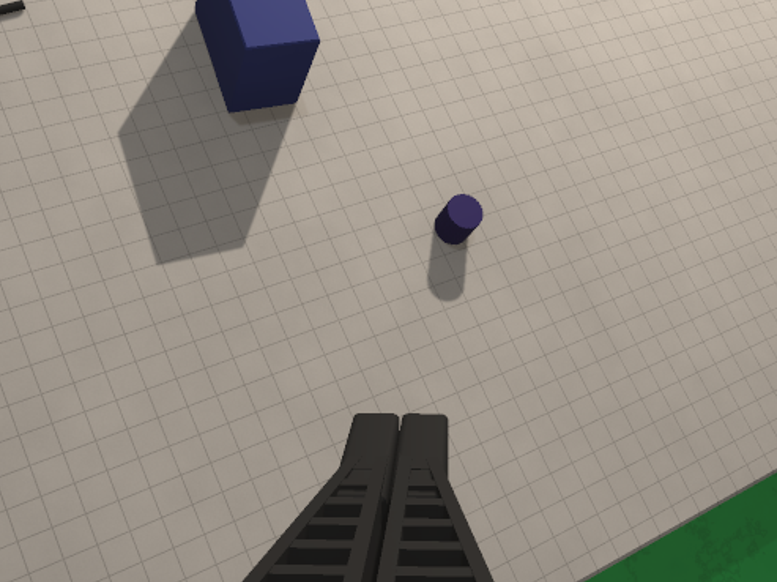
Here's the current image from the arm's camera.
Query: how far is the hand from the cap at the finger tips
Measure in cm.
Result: The fingertips are 30.7 centimeters from the cap.
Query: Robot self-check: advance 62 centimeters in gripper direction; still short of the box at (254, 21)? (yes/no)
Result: no
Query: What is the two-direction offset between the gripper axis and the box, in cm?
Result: Slide 8.3 centimeters left and 8.0 centimeters up.
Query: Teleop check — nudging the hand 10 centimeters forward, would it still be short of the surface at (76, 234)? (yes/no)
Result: yes
